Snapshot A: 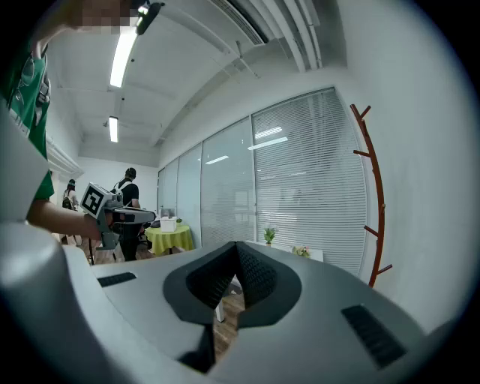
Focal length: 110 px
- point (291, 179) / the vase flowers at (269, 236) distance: 0.60 m.
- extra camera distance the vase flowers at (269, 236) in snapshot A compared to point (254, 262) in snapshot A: 0.78 m.
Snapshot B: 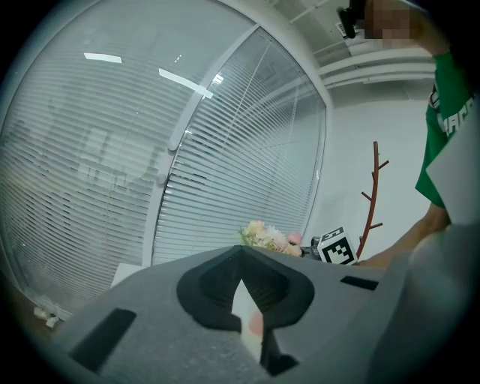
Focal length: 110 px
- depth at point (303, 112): 0.73 m.
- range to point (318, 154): 0.93 m.
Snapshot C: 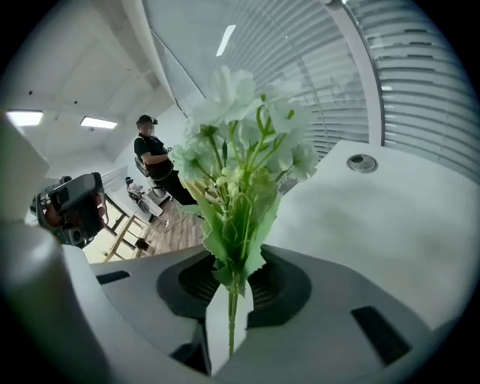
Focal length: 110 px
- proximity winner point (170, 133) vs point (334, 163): Point (334, 163).
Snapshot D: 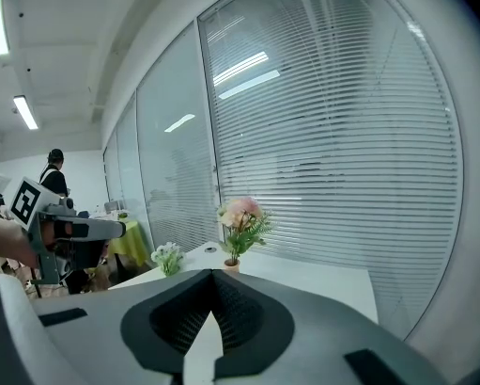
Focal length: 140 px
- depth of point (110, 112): 2.00 m.
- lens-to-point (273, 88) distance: 0.55 m.
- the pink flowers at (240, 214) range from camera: 0.37 m.
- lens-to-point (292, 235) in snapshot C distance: 0.16 m.
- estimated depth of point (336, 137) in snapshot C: 0.26 m.
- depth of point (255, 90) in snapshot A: 1.35 m.
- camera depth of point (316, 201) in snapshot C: 0.18 m.
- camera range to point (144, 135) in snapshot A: 3.01 m.
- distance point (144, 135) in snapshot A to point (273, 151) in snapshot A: 4.31 m.
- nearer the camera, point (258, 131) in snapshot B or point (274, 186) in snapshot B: Point (258, 131) in snapshot B.
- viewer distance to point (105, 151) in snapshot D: 2.64 m.
